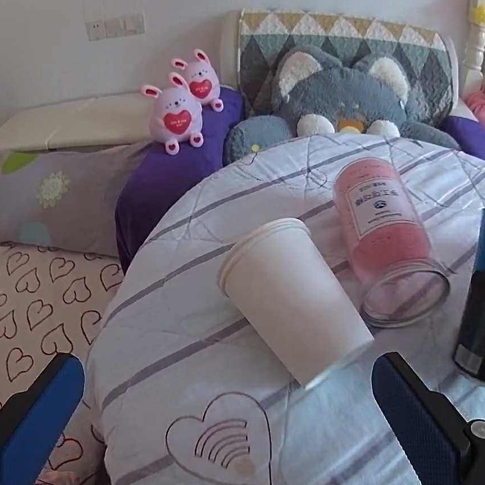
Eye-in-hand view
<question>In this photo, which way must the grey plush cat travel vertically to reach the white paper cup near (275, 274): up or down? Answer in JSON.</question>
<answer>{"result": "down"}</answer>
<question>The white paper cup is the goal; which way does the grey plush cat move relative to the camera: farther or closer? Answer in JSON.</question>
<answer>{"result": "closer"}</answer>
<question>In this wrist photo, which way must the grey plush cat be shifted sideways to sit at the horizontal centre? Answer in JSON.</question>
<answer>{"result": "left"}</answer>
